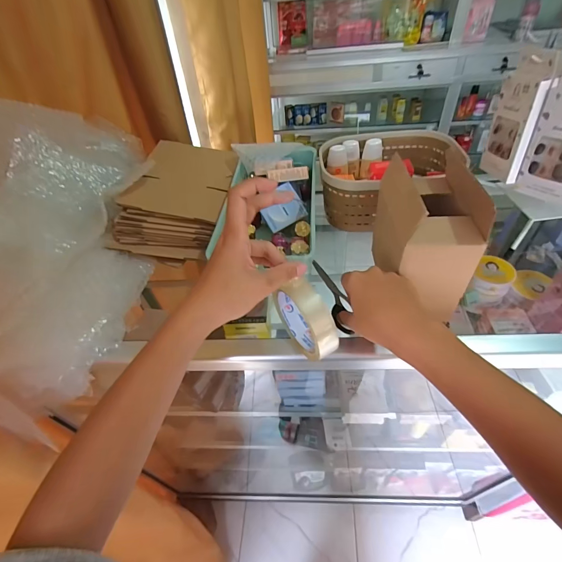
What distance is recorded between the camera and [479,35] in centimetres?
148.1

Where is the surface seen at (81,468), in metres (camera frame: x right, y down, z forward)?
(-0.147, 0.138, 0.231)

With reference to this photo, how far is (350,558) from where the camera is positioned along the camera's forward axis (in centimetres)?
101.2

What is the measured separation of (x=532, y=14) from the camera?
1290mm

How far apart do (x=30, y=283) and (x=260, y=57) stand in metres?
1.315

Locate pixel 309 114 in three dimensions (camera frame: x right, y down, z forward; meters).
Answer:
(0.153, -0.891, 1.673)

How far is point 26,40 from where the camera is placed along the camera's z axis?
478 millimetres

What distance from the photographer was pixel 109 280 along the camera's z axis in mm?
436

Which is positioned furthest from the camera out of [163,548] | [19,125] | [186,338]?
[163,548]

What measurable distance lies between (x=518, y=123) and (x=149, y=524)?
1.008 m

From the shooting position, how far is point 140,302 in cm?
46.1

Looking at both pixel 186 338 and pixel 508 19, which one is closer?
pixel 186 338

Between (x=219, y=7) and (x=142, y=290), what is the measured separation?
2.761 feet

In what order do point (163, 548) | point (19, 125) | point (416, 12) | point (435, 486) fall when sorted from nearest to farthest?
1. point (19, 125)
2. point (163, 548)
3. point (435, 486)
4. point (416, 12)

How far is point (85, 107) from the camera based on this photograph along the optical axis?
1.912ft

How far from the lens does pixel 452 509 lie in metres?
1.068

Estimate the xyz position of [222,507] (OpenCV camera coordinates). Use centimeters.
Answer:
(-21.5, 83.0, 114.6)

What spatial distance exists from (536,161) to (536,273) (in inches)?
12.91

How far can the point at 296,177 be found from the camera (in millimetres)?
497

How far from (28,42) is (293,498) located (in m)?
1.299

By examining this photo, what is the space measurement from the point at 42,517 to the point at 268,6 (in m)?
2.122

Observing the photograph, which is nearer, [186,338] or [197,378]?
[186,338]

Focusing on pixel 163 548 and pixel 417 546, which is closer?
pixel 163 548
